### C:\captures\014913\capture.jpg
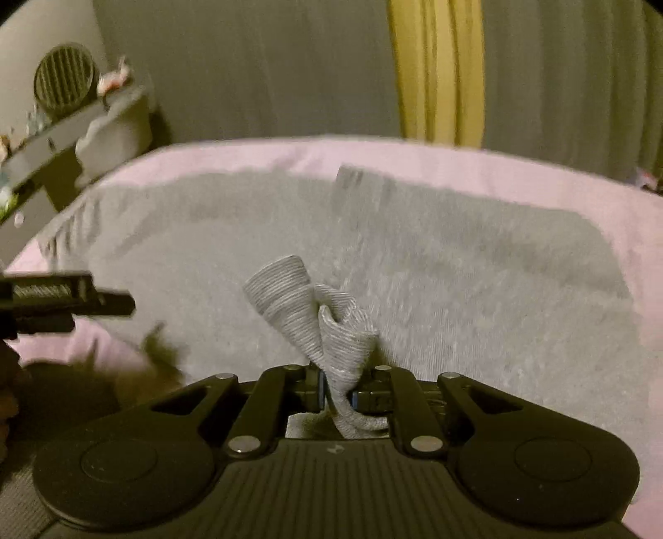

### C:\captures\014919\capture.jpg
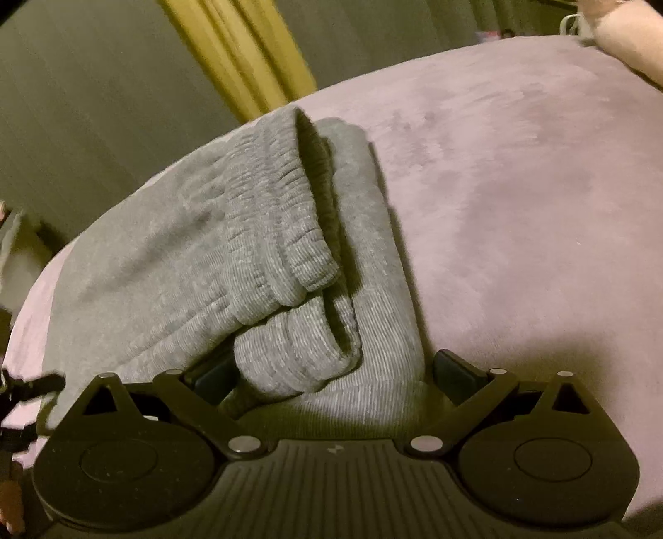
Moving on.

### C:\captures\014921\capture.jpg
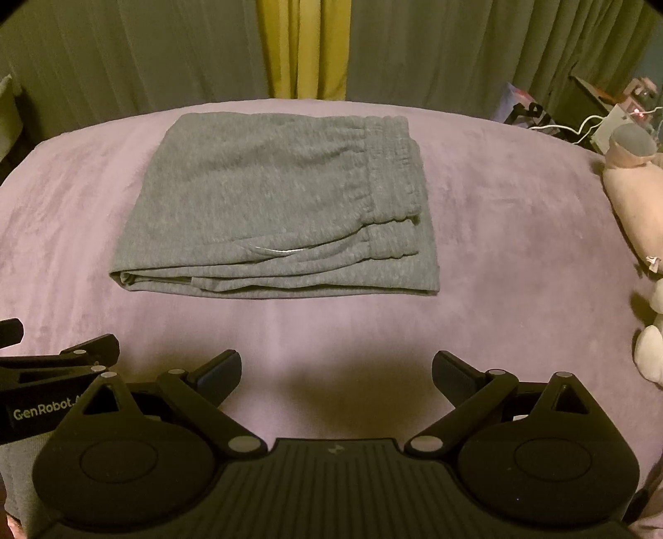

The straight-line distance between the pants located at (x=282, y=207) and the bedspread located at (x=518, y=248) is 11.6 inches.
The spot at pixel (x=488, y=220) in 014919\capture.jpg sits 6.4 inches from the camera.
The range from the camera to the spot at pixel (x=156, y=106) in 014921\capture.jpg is 40.4 inches.
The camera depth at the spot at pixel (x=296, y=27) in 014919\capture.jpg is 30.6 inches.
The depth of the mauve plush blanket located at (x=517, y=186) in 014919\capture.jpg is 6.6 inches.
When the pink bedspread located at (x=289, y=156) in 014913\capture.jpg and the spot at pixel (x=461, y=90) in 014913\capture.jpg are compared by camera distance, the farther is the spot at pixel (x=461, y=90) in 014913\capture.jpg.
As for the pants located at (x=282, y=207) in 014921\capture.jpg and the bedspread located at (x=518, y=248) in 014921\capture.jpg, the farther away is the bedspread.
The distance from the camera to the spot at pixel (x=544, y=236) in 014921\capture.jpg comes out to 14.1 inches.
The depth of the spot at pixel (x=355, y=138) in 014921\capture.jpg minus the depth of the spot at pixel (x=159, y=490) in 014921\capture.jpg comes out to 10.9 inches.
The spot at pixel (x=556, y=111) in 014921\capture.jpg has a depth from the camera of 38.4 inches.
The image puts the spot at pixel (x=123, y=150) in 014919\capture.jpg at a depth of 38.7 inches.
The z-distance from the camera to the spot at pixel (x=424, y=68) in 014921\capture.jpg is 38.1 inches.
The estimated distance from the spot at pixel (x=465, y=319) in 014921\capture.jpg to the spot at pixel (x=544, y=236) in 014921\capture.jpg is 7.8 inches.
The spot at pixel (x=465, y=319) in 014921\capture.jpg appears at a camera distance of 11.9 inches.
